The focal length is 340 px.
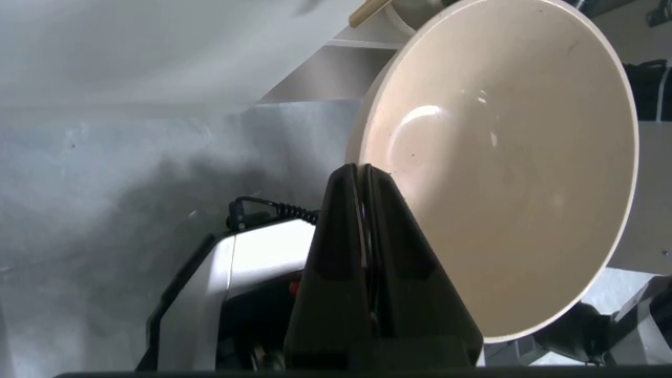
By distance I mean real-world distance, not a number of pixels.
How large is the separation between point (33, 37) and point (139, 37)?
68 millimetres

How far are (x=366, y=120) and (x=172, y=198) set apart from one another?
67.4 cm

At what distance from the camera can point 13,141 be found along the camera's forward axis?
0.576 metres

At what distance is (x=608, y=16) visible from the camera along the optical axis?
45.9 centimetres

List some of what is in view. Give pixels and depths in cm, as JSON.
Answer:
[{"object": "cream bowl", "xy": [504, 167], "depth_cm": 19.9}]

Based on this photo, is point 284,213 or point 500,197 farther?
point 284,213

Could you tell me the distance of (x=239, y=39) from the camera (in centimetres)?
31.8

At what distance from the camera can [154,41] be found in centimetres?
28.6

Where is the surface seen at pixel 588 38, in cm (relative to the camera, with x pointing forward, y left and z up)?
(14.9, -11.3, 6.8)

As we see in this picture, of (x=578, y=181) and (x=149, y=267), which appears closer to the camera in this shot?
(x=578, y=181)

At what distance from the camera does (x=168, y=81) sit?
40.7 centimetres

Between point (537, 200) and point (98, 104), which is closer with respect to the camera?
point (537, 200)

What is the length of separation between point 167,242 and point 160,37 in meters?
0.521

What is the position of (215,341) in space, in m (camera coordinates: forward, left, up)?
(0.512, 0.179, -0.225)

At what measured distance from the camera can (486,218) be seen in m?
0.201

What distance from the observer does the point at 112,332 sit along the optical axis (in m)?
0.662

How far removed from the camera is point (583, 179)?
0.589ft

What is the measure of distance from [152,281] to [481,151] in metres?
0.704
